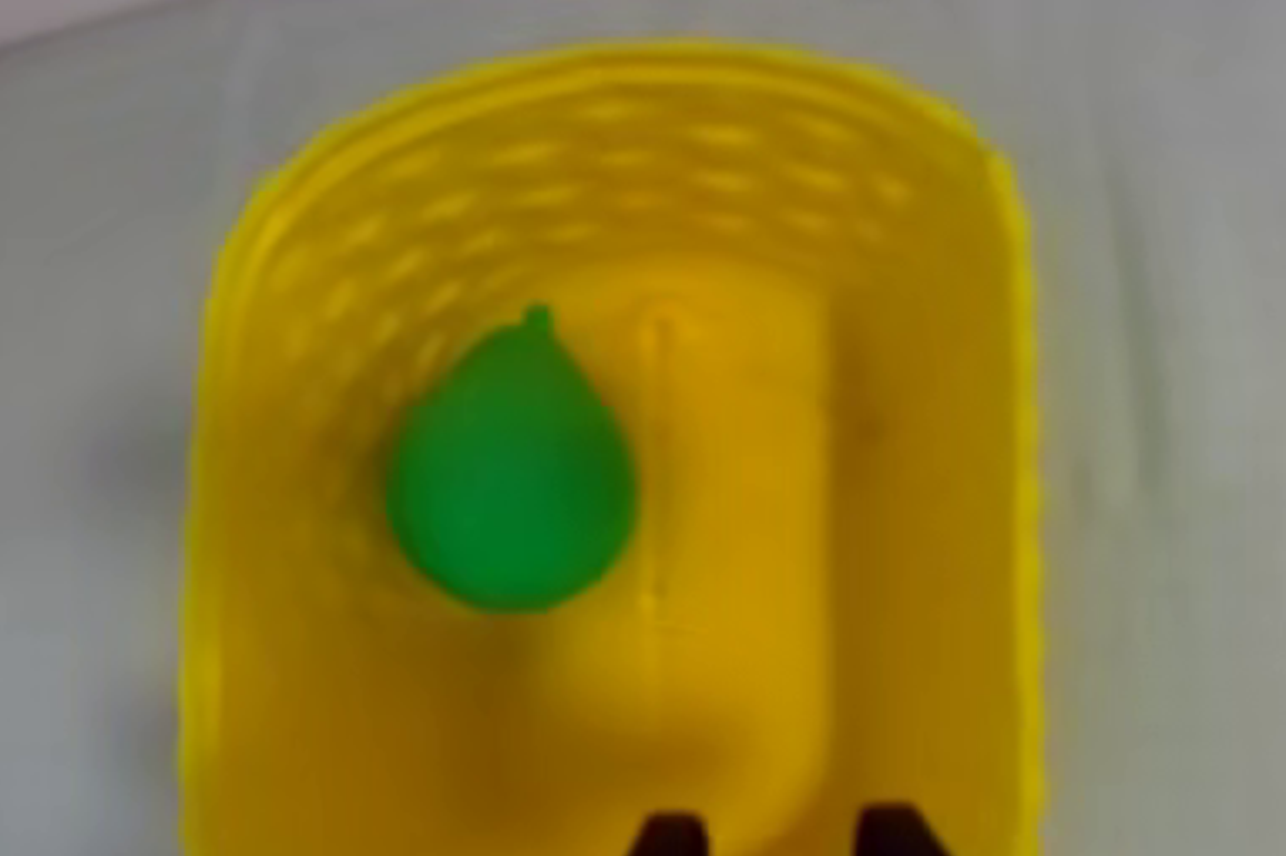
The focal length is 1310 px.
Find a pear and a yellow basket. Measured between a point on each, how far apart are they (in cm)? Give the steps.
Pear: pixel (512, 468), depth ~ 31.9 cm
Yellow basket: pixel (273, 817), depth ~ 30.1 cm
Difference across the image ~ 10.4 cm
Depth difference = 31.9 - 30.1 = 1.8 cm
Total distance = sqrt(difference across the image**2 + depth difference**2) = sqrt(10.4**2 + 1.8**2) = 10.6 cm
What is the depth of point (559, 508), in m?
0.319
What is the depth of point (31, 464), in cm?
40.2
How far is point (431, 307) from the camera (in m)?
0.340
